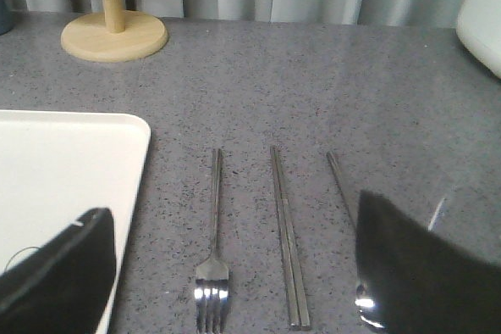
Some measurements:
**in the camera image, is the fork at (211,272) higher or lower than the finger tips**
The fork at (211,272) is lower in the camera image.

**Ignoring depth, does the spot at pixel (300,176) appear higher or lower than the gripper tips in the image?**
The spot at pixel (300,176) is higher in the image.

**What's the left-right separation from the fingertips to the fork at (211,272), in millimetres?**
It's 18 millimetres to the left.

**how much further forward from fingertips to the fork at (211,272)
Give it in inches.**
It's 5.8 inches.

